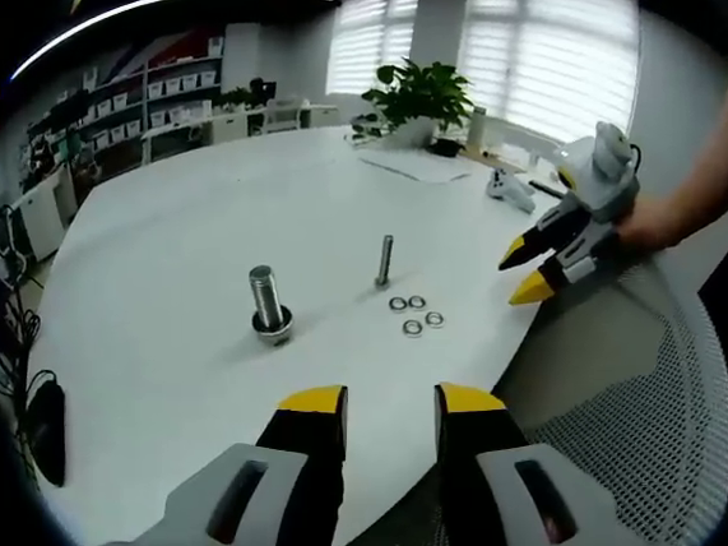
**Question:** How far away from the viewer does the point at (486, 138) sit? I need it in mm. Leave out the unit.
**Answer:** 1166

**Question:** Tell me if the point at (284, 304) is beyond 160 mm from the camera.
**Answer:** yes

**Question:** depth from camera for the point at (409, 118)
I need it in mm. Leave out the unit.
**Answer:** 840

**Question:** Please determine whether the point at (397, 368) is closer to the camera than the point at (255, 158).
**Answer:** yes

